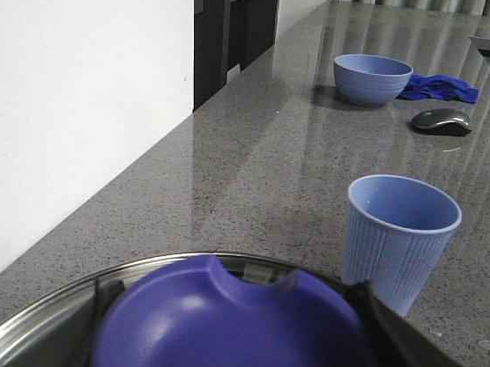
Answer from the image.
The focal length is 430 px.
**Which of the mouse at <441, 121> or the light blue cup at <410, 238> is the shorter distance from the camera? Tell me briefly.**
That would be the light blue cup.

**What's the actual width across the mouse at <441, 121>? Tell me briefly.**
It's about 45 millimetres across.

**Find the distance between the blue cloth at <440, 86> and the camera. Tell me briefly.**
894 millimetres from the camera.

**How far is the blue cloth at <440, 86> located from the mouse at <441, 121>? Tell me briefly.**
Close to 224 millimetres.

